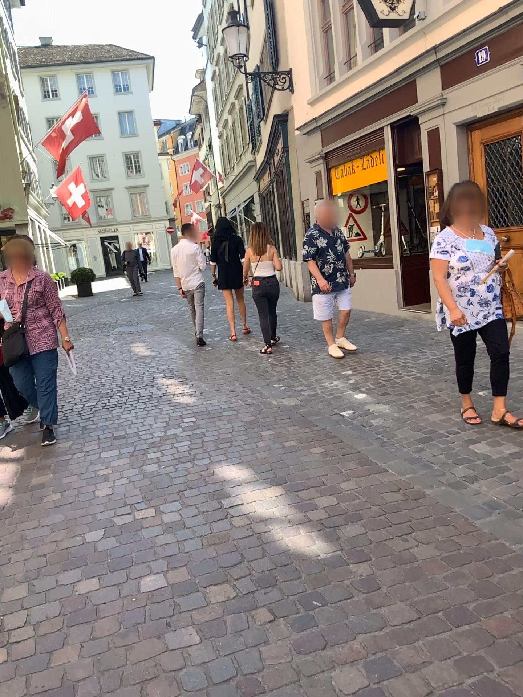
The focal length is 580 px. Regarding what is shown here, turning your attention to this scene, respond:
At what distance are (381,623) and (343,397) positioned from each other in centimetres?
290

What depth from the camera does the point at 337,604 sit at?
212 centimetres

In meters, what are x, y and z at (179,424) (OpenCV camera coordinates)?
(-0.64, 0.60, 4.50)

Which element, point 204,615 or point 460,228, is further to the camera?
point 460,228

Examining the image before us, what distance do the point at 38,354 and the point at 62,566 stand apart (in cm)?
216

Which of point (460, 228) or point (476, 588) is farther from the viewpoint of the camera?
point (460, 228)

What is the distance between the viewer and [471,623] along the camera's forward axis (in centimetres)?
196

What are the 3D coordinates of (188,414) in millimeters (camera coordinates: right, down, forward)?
(-611, 552, 4781)

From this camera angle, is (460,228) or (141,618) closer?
(141,618)

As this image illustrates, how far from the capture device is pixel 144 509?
3.05 metres

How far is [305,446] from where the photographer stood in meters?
3.81

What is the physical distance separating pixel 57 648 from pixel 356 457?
6.60ft

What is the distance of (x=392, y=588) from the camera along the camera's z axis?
7.18 ft

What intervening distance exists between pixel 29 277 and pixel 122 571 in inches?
102

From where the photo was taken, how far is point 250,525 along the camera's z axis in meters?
2.77

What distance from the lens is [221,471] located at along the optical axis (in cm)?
349

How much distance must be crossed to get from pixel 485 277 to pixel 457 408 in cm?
106

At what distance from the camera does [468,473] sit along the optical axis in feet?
10.3

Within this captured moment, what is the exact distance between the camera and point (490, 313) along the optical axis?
3676 millimetres

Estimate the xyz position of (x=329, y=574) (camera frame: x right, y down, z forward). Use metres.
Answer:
(0.27, 0.91, 2.32)

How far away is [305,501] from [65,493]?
1405 mm
